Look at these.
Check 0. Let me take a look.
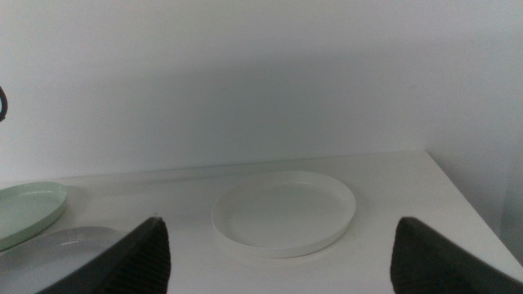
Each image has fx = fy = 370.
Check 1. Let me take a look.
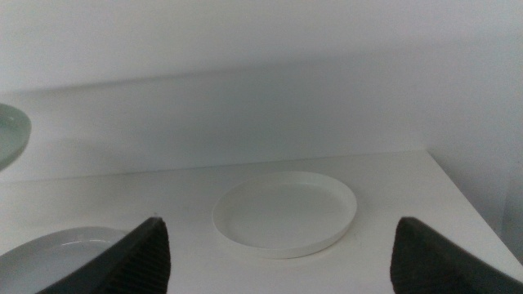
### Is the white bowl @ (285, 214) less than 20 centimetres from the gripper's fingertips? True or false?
False.

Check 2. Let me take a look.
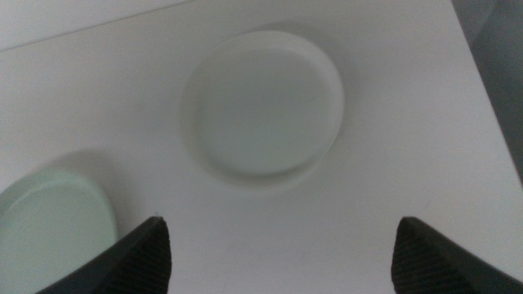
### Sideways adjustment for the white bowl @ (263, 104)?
Just about 0.4 centimetres left.

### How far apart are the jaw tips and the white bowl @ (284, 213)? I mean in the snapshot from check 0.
Distance is 36.9 centimetres.

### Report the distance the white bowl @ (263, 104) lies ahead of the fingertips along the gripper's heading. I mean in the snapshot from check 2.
Approx. 30.7 centimetres.

